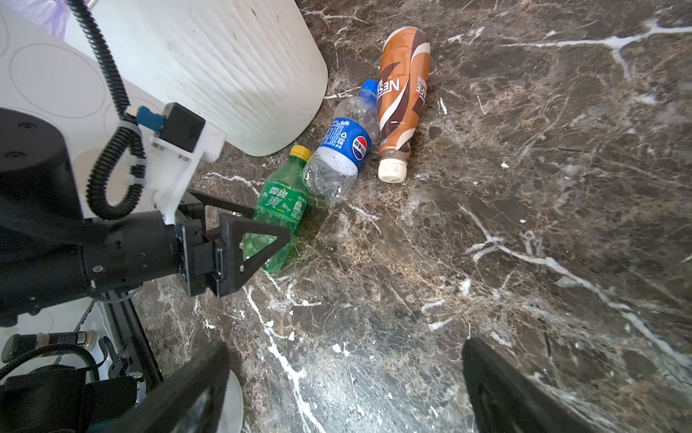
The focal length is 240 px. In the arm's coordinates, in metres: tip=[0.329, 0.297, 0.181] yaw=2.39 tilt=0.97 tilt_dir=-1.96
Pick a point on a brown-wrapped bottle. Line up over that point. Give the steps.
Brown-wrapped bottle: pixel (402, 94)
Going straight down, the gripper lands at: (423, 338)
Error right in the image ≈ 0.019 m, after correcting for the viewing angle (in raw pixels, the point is left of the landing spot)
Error up in the image ≈ 0.230 m
Image right, in the arm's axes = (cos(yaw), sin(yaw)) = (cos(2.39), sin(2.39)) = (-0.731, 0.683)
Image up, in the arm's axes = (-sin(yaw), cos(yaw)) = (-0.683, -0.731)
Move = error right × image right + error up × image up = 0.019 × (-0.731, 0.683) + 0.230 × (-0.683, -0.731) = (-0.171, -0.155) m
Target = tip + move = (0.329, 0.297) + (-0.171, -0.155) = (0.158, 0.142) m
Distance to move = √((-0.171)² + (-0.155)²) = 0.231 m
Lined up before moving (within 0.02 m)? 0.231 ≥ 0.02, so no
